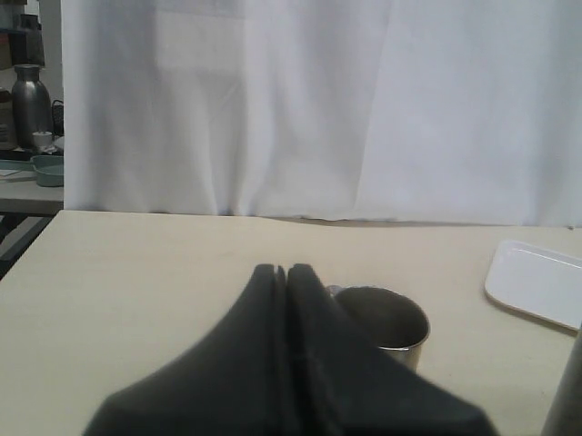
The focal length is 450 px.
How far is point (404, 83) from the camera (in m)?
0.657
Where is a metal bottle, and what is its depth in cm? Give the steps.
Position in the image: (31, 99)
Opposite edges: (28, 64), (34, 131)
Apparent size = √((34 - 28)² + (131 - 64)²) = 67 px
Physical size ≈ 15.4 cm
Depth = focal length × physical size / apparent size = 450 × 15.4 / 67 = 103.4 cm
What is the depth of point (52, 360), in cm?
40.7
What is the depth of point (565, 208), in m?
0.771
